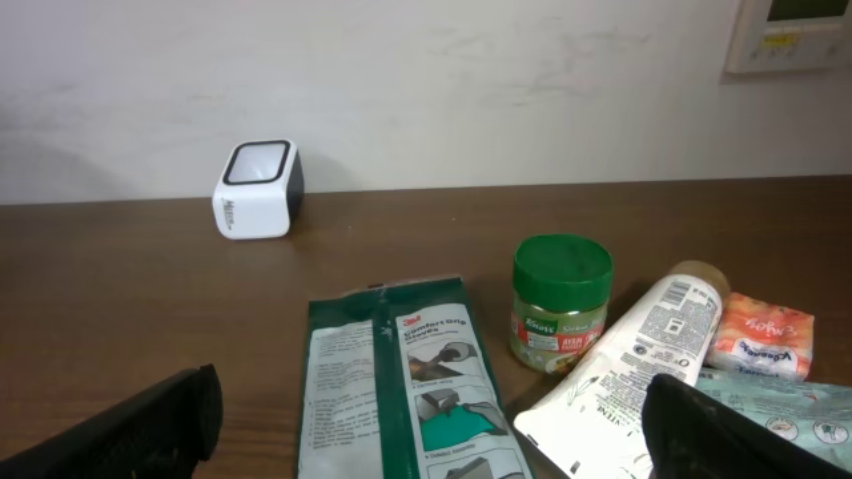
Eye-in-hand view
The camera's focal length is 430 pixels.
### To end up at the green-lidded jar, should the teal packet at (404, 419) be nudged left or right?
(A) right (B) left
(A)

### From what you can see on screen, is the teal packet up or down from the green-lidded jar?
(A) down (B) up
(A)

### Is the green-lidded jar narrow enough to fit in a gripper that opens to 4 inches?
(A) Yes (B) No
(A)

